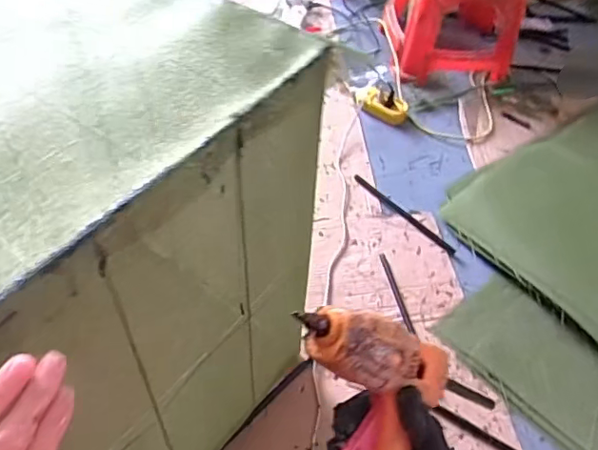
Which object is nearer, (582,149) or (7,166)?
(7,166)

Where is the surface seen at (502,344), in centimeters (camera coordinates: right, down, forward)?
(34.5, 20.3, 94.7)

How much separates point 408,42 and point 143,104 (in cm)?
107.6

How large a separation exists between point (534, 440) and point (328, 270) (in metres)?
0.432

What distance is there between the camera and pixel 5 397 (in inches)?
11.42

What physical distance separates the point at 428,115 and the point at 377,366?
3.396ft

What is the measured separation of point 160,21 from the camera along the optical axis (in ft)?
1.677

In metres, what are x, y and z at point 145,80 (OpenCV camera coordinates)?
(-0.126, -0.118, 0.456)

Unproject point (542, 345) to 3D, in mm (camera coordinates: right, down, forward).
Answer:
(406, 201, 931)

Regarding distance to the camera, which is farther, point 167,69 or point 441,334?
point 441,334

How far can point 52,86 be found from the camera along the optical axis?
0.441m

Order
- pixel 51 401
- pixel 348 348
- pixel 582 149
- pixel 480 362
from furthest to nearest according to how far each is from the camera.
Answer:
pixel 582 149
pixel 480 362
pixel 348 348
pixel 51 401

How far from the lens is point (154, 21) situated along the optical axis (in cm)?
51.2

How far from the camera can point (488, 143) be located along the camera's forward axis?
4.219 feet

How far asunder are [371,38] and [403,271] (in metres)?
0.801

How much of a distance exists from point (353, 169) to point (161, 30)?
2.469ft

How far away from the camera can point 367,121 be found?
131.3cm

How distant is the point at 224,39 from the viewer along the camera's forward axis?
494 millimetres

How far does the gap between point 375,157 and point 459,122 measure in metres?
0.240

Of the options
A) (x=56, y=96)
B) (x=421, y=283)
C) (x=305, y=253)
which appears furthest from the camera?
(x=421, y=283)

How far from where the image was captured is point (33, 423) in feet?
0.965

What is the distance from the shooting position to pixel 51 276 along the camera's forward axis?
0.337 metres

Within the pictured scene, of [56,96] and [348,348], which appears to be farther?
[56,96]
